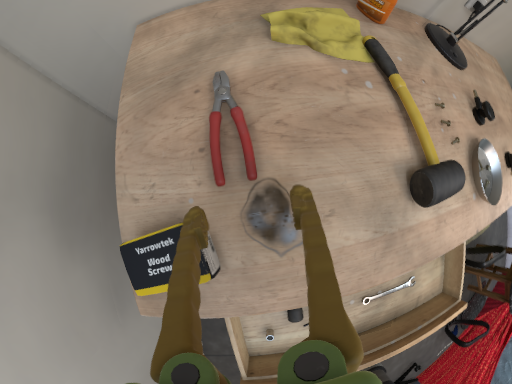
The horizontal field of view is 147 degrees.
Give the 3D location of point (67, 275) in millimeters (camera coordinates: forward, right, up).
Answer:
(348, -535, -237)

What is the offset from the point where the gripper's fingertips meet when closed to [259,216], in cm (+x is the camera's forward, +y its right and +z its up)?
(7.5, 1.1, -1.6)

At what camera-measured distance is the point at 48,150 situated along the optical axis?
0.340 m

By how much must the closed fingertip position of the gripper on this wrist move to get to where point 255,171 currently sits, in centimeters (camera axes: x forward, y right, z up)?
(7.0, 0.6, 4.0)

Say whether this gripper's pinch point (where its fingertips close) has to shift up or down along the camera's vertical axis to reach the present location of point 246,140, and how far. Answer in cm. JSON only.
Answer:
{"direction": "up", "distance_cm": 8.0}

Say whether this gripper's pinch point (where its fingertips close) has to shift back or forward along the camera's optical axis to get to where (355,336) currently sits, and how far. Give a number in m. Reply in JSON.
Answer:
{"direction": "back", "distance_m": 0.130}

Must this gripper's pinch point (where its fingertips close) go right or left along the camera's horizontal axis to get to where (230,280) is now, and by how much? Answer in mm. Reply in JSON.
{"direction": "left", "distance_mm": 27}

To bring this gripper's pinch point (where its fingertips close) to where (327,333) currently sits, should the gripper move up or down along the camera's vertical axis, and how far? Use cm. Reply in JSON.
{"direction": "down", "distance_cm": 2.7}

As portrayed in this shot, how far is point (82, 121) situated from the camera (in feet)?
1.594

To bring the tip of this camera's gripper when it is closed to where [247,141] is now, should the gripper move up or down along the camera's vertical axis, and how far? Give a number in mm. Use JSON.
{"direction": "up", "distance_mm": 78}

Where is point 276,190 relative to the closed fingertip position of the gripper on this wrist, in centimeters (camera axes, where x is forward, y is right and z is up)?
(7.7, 3.3, 1.7)

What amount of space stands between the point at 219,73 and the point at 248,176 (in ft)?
0.538

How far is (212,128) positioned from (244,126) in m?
0.042

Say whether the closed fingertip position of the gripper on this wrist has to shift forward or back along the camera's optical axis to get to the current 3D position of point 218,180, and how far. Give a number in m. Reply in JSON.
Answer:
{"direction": "forward", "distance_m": 0.069}

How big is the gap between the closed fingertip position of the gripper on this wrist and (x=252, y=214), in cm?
7.7

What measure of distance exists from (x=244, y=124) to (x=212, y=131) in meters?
0.042

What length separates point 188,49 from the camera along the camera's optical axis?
280 mm

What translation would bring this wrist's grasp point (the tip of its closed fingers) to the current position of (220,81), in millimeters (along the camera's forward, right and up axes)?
(82, -45, 175)

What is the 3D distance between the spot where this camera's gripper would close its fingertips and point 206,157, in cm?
12.1

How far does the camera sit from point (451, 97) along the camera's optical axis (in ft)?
0.833
